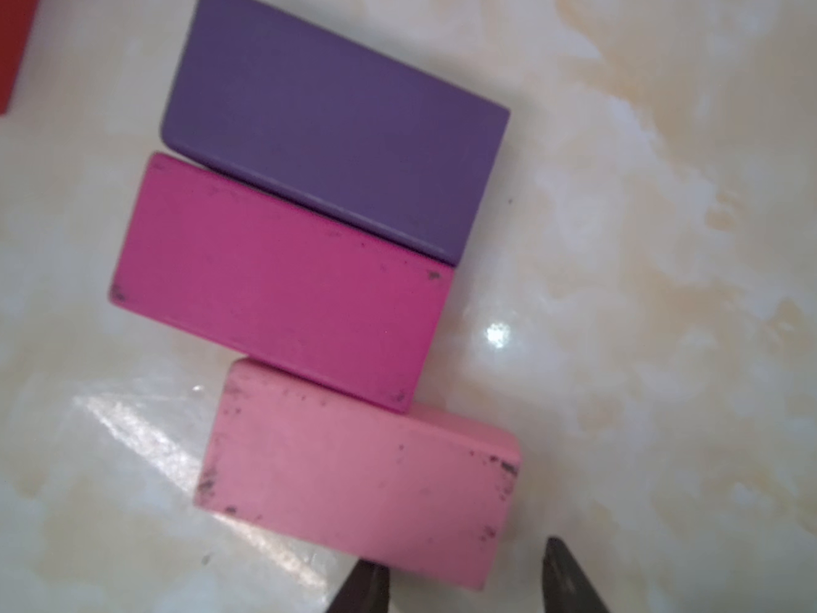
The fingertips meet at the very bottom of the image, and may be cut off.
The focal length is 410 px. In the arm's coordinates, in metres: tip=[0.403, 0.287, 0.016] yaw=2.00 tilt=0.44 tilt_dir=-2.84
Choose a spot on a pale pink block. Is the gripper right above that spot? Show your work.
Pale pink block: at (389, 487)
Spot straight below the gripper: (467, 569)
Offset right in the image ≈ -0.016 m
Offset up in the image ≈ 0.024 m
Image right, in the arm's axes = (cos(yaw), sin(yaw)) = (cos(2.00), sin(2.00)) = (-0.416, 0.909)
Image up, in the arm's axes = (-sin(yaw), cos(yaw)) = (-0.909, -0.416)
Move = offset right · image right + offset up · image up = -0.016 · (-0.416, 0.909) + 0.024 · (-0.909, -0.416) = (-0.015, -0.025) m
Goal = tip + move = (0.403, 0.287) + (-0.015, -0.025) = (0.388, 0.262) m
Distance to move = √((-0.015)² + (-0.025)²) = 0.029 m
Lined up (within 0.02 m)? 0.029 ≥ 0.02, so no
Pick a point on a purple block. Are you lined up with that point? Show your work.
Purple block: at (295, 112)
Spot straight below the gripper: (467, 569)
Offset right in the image ≈ -0.034 m
Offset up in the image ≈ 0.089 m
Image right, in the arm's axes = (cos(yaw), sin(yaw)) = (cos(2.00), sin(2.00)) = (-0.416, 0.909)
Image up, in the arm's axes = (-sin(yaw), cos(yaw)) = (-0.909, -0.416)
Move = offset right · image right + offset up · image up = -0.034 · (-0.416, 0.909) + 0.089 · (-0.909, -0.416) = (-0.067, -0.068) m
Goal = tip + move = (0.403, 0.287) + (-0.067, -0.068) = (0.336, 0.219) m
Distance to move = √((-0.067)² + (-0.068)²) = 0.095 m
Lined up (within 0.02 m)? 0.095 ≥ 0.02, so no
